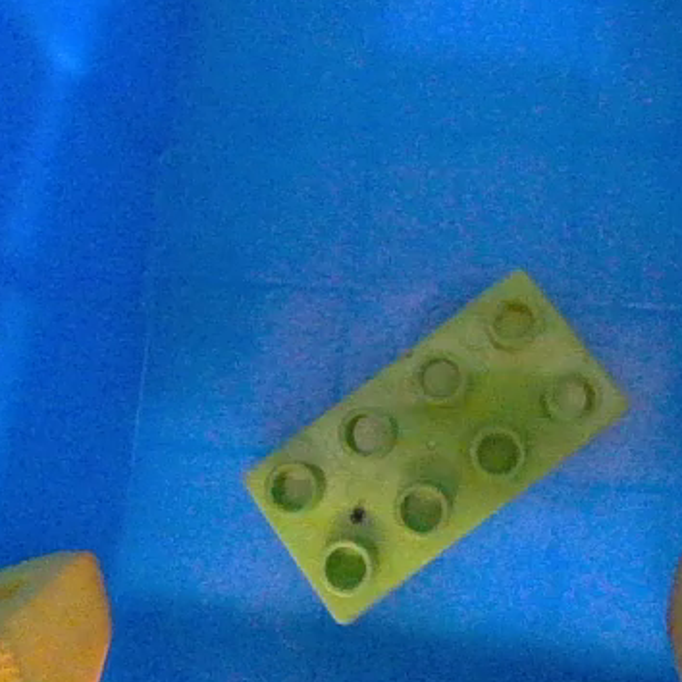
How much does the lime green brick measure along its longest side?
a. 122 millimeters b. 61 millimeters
b
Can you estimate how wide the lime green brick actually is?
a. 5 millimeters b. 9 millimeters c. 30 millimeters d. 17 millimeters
c
